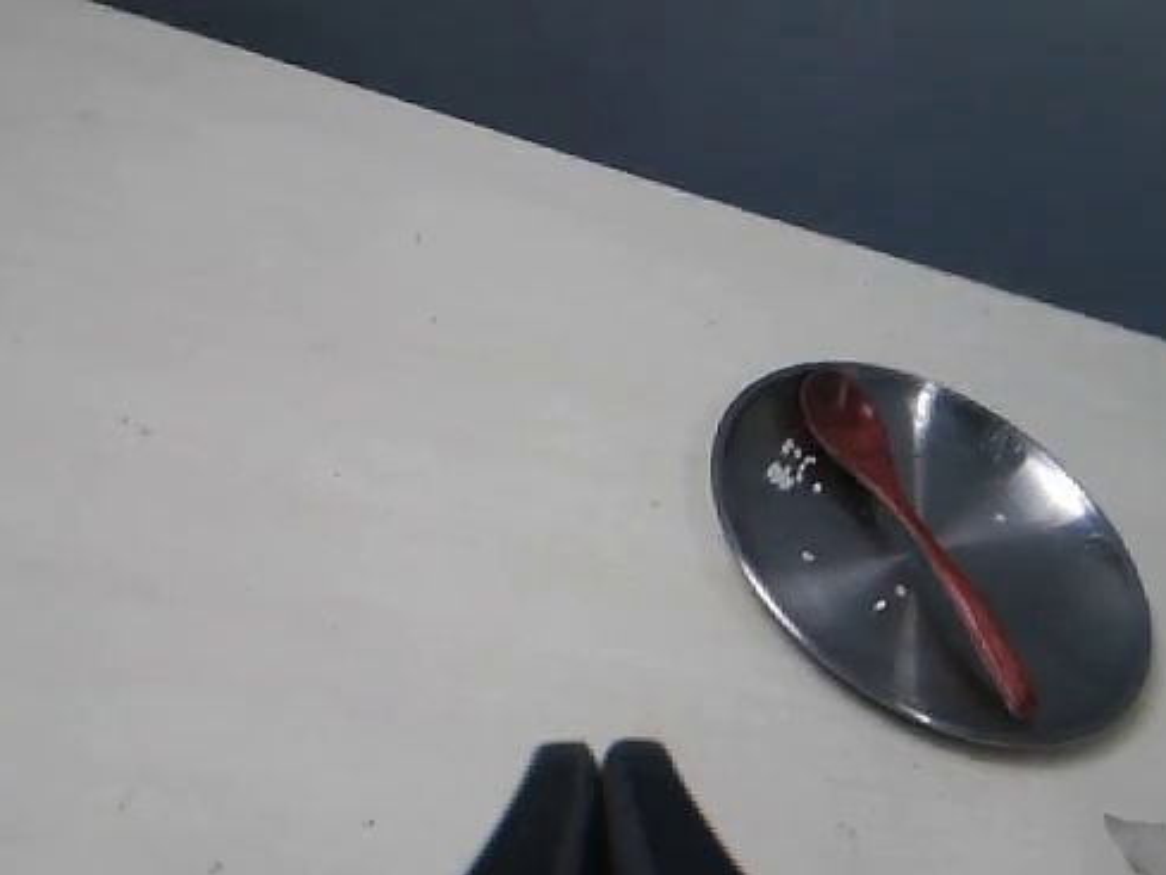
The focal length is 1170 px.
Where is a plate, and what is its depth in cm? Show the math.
Location: (823, 554)
Edges: (725, 418), (1137, 693)
Span in the image = √((1137 - 725)² + (693 - 418)²) = 495 px
Actual span ≈ 19.6 cm
Depth = focal length · actual span / span in the image = 1170 · 19.6 / 495 = 46.3 cm
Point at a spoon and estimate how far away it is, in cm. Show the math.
Location: (840, 416)
Edges: (809, 374), (1033, 689)
Span in the image = √((1033 - 809)² + (689 - 374)²) = 387 px
Actual span ≈ 16.3 cm
Depth = focal length · actual span / span in the image = 1170 · 16.3 / 387 = 49.3 cm
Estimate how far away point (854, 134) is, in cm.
79.3
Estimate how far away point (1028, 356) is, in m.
0.625
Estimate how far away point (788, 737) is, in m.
0.415
